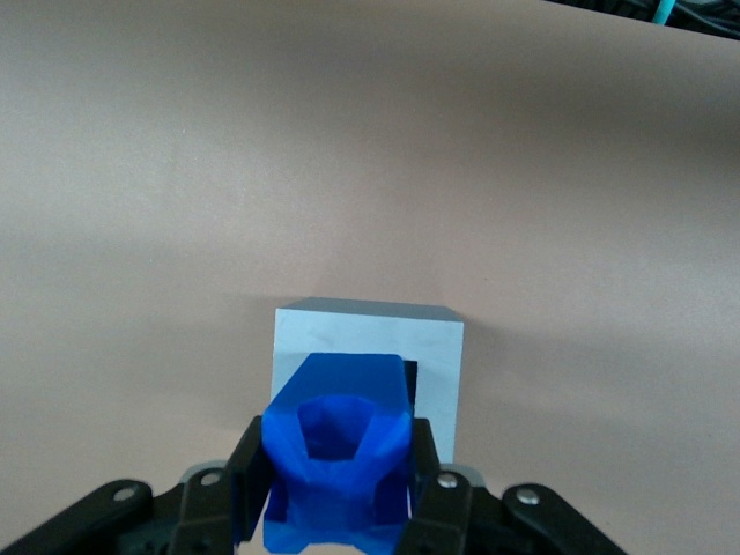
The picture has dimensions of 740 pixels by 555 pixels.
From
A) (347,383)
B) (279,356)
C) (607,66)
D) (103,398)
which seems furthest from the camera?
(103,398)

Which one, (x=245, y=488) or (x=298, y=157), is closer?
(x=245, y=488)

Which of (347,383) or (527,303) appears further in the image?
(527,303)

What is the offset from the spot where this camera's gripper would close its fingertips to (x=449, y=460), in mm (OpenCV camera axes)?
(45, 35, 59)

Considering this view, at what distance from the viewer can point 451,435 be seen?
0.700ft

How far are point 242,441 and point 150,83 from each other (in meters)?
0.263

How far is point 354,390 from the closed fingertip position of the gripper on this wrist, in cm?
1.4

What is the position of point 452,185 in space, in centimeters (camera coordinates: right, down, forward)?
(5.0, -6.0, 28.6)

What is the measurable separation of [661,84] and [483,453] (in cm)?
26.2

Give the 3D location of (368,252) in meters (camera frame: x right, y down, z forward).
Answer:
(-0.004, -0.017, 0.290)

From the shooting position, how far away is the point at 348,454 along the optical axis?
147mm

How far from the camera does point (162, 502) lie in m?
0.101

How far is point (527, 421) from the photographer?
0.948ft

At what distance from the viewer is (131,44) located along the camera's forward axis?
29.1 centimetres

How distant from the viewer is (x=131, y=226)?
11.64 inches

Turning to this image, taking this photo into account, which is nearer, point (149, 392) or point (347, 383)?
point (347, 383)

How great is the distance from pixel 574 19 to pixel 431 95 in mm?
101

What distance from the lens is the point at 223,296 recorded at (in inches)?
11.61

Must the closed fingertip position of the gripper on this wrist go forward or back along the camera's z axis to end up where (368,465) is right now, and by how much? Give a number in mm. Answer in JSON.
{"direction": "back", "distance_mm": 25}

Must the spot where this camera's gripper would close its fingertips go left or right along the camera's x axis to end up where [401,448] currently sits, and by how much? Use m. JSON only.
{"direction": "right", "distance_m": 0.018}

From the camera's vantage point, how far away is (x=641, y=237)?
0.282m

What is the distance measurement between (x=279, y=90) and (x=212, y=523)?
0.876 ft

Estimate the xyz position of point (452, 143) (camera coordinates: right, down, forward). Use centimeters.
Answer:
(5.0, -8.6, 28.5)

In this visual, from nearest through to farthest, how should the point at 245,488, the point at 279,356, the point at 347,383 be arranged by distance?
the point at 245,488 < the point at 347,383 < the point at 279,356

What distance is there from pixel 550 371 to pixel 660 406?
0.074 m

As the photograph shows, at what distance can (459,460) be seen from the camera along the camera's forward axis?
0.292 m

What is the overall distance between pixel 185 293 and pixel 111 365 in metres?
0.072
